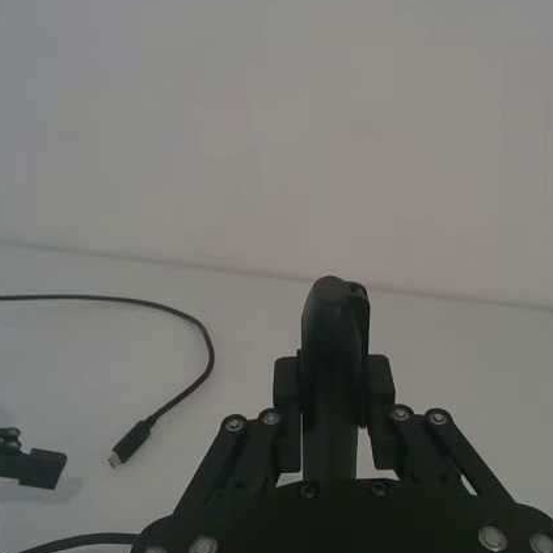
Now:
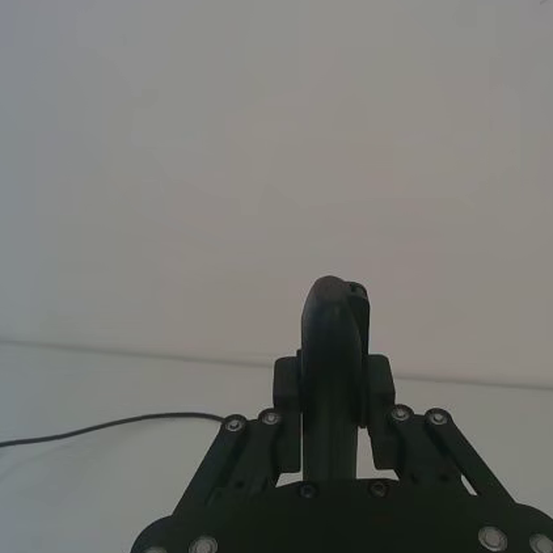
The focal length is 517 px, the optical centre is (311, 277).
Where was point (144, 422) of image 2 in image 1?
[88, 301]
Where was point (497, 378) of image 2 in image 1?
[448, 290]
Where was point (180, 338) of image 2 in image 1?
[129, 231]
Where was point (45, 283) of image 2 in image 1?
out of view
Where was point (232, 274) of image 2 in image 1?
[194, 162]
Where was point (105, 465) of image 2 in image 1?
[44, 335]
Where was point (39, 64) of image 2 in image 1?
out of view
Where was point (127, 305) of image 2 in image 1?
[74, 190]
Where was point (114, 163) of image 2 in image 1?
[77, 21]
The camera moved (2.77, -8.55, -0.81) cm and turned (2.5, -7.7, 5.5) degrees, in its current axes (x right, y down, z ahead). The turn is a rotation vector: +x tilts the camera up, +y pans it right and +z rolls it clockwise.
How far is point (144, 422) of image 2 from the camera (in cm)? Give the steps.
Same point in image 1: (88, 301)
Lens distortion: small
With the camera's turn undone = (88, 301) rotated by (-2.5, 7.7, -5.5) degrees = (170, 339)
Disparity in y = 339 - 422 = -83 px
Pixels from centre = 339 - 277 = 62 px
Depth = (focal length * move down - pixels from centre * move ahead) / disparity = (517 * (-8.55) - 62 * (-0.81)) / (-83) = (-4420.35 - (-50.22)) / (-83) = -4370.13 / (-83) = 52.7 cm
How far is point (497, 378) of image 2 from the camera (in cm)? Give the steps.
Same point in image 1: (448, 290)
Lens distortion: small
With the camera's turn undone = (448, 290) rotated by (-2.5, 7.7, -5.5) degrees = (528, 296)
Disparity in y = 296 - 378 = -82 px
Pixels from centre = 296 - 277 = 19 px
Depth = (focal length * move down - pixels from centre * move ahead) / disparity = (517 * (-8.55) - 19 * (-0.81)) / (-82) = (-4420.35 - (-15.39)) / (-82) = -4404.96 / (-82) = 53.7 cm
